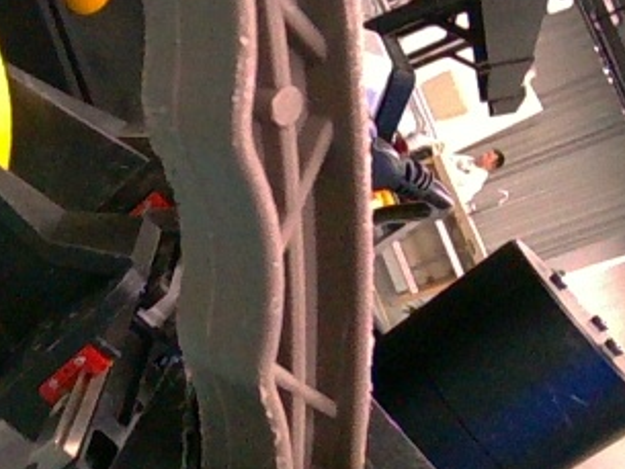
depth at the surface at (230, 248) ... 6.8 cm
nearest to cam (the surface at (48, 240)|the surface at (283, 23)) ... The surface at (283, 23)
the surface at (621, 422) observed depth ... 21.0 cm
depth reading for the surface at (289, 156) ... 7.1 cm
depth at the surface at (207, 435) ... 7.3 cm
